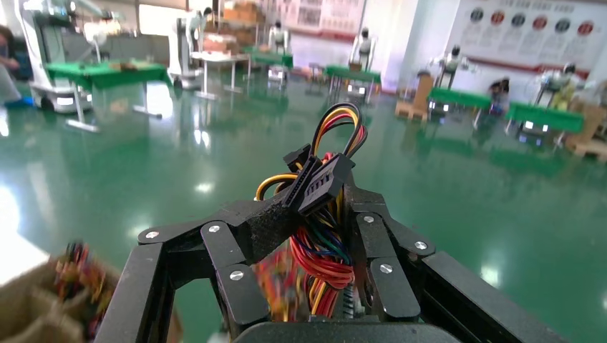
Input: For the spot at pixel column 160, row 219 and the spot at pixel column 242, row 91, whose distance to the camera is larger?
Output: spot at pixel column 242, row 91
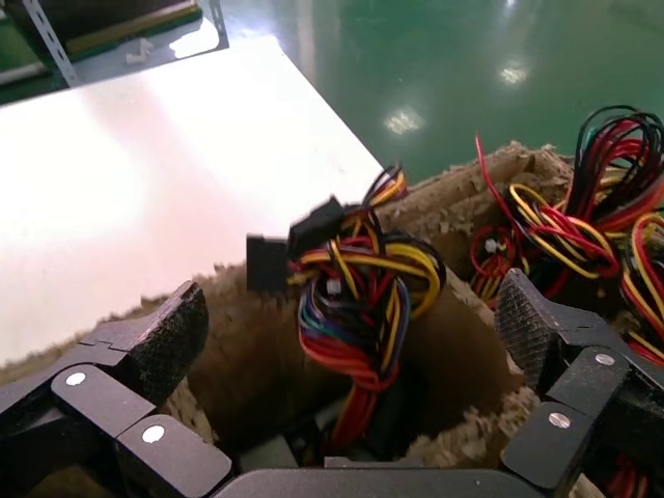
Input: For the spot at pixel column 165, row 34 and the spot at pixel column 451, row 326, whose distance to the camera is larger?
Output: spot at pixel column 165, row 34
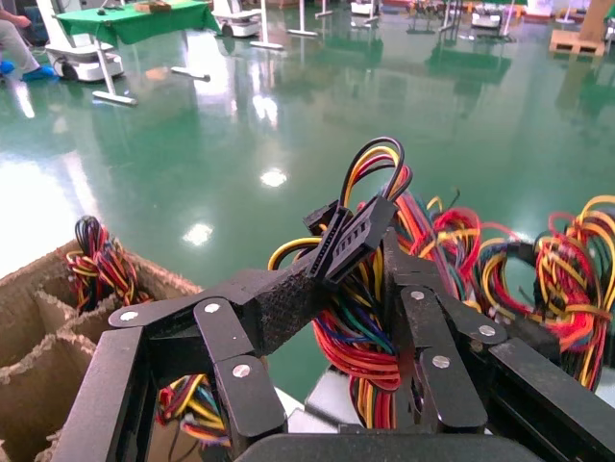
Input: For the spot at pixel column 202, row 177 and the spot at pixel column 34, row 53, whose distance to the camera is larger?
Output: spot at pixel column 34, row 53
